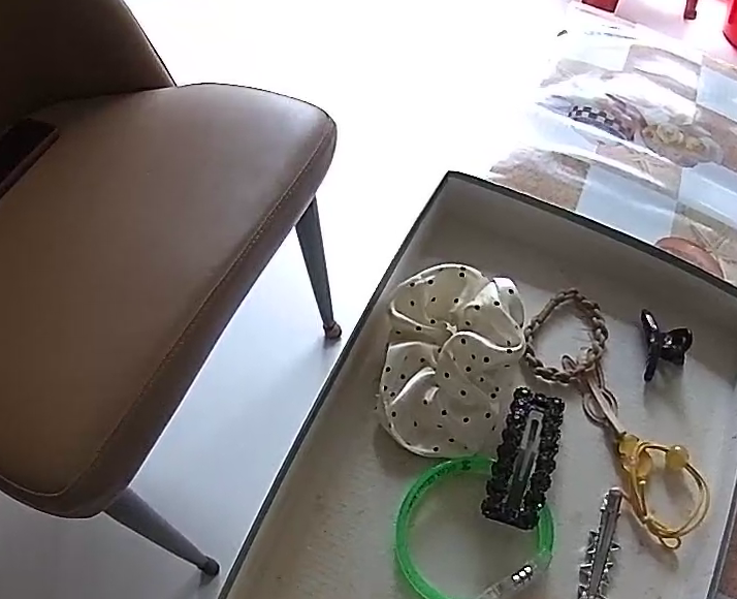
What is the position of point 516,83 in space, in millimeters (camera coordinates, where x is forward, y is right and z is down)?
(1390, 331, -513)

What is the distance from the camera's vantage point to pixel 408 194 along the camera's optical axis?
1.207 metres

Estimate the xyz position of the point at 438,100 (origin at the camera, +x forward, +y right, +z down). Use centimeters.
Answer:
(135.3, 14.8, -44.4)

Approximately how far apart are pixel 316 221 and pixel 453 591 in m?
0.584

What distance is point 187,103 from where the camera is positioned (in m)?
0.674

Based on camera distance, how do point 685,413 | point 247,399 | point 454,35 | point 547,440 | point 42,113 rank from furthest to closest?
1. point 454,35
2. point 247,399
3. point 42,113
4. point 685,413
5. point 547,440

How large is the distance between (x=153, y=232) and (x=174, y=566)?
0.522 m

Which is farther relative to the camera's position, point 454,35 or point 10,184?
point 454,35

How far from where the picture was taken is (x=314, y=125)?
0.655 meters

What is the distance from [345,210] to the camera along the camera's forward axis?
1.188 metres

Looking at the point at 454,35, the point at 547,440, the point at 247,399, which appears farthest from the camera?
the point at 454,35

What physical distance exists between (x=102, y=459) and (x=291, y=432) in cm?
49.3

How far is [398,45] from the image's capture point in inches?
57.85

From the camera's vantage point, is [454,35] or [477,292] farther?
[454,35]

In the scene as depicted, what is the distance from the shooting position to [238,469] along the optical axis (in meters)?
0.908

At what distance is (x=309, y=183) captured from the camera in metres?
0.638

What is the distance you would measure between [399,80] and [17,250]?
3.344 ft

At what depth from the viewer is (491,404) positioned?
30.0 cm

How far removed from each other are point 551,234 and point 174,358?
314 millimetres

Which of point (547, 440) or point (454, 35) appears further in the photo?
point (454, 35)

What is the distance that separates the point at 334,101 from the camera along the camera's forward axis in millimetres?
1356

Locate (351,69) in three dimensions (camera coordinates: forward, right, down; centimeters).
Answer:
(141.8, -3.8, -54.1)

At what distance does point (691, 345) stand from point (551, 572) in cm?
15.0
